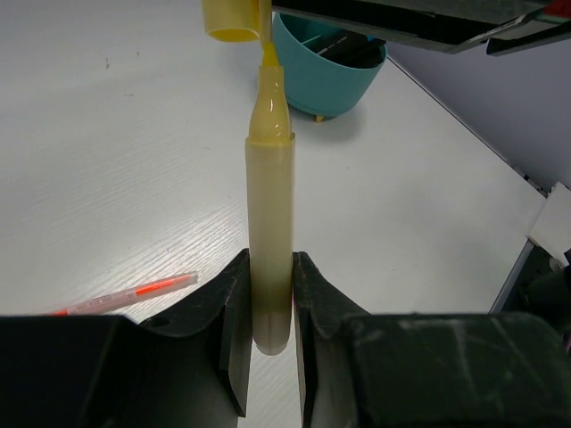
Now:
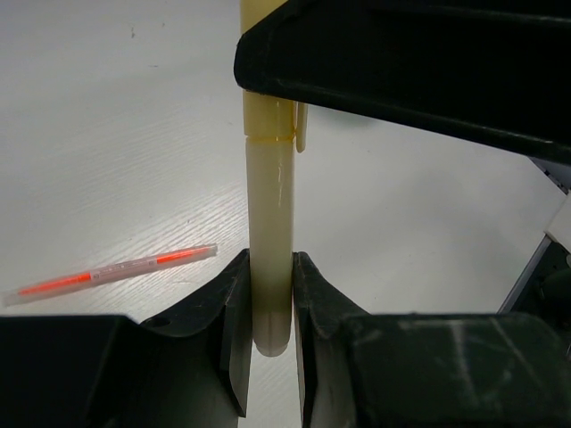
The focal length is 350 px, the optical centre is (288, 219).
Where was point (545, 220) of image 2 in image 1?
[527, 224]
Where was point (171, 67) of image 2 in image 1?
[147, 94]
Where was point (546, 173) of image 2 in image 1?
[525, 178]
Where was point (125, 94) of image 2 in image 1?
[100, 124]
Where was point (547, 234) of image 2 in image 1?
[529, 238]
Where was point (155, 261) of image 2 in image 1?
[134, 293]
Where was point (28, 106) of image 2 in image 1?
[1, 142]
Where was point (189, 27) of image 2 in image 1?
[164, 53]
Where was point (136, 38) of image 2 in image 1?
[111, 68]
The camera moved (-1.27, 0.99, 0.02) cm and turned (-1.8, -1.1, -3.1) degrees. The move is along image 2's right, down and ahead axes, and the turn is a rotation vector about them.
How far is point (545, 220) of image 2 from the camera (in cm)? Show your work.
In image 1: (527, 224)
Lens distortion: small
Without the rotation = (527, 224) rotated by (1.8, 1.1, 3.1) degrees = (537, 226)
Parallax in x = 537 - 545 = -8 px, too small to triangulate
Depth by eye ~ 50.9 cm
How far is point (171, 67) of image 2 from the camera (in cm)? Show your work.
In image 1: (147, 94)
Lens distortion: small
Without the rotation = (147, 94) rotated by (1.8, 1.1, 3.1) degrees = (160, 75)
Parallax in x = 160 - 171 = -11 px
Pixels from centre = 160 - 288 = -128 px
Depth = (focal length * move right - pixels from centre * move ahead) / parallax = (350 * (-1.27) - (-128) * 0.02) / (-11) = (-444.5 - (-2.56)) / (-11) = -441.94 / (-11) = 40.2 cm
